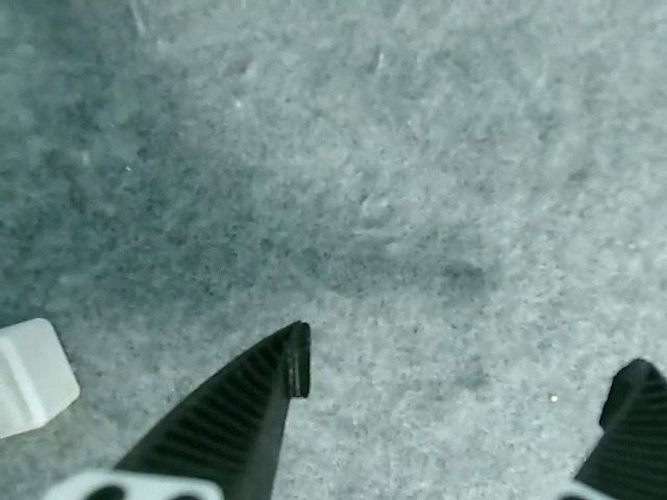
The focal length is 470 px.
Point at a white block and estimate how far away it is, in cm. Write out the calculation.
Pixel: (31, 375)
Edges: (40, 318), (40, 426)
Size in pixels = 426 - 318 = 108 px
Actual size ≈ 3.2 cm
Distance from the camera = focal length × actual size / size in pixels = 470 × 3.2 / 108 = 13.9 cm
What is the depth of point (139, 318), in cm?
14.8
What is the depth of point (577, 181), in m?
0.141
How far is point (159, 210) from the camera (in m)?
0.142
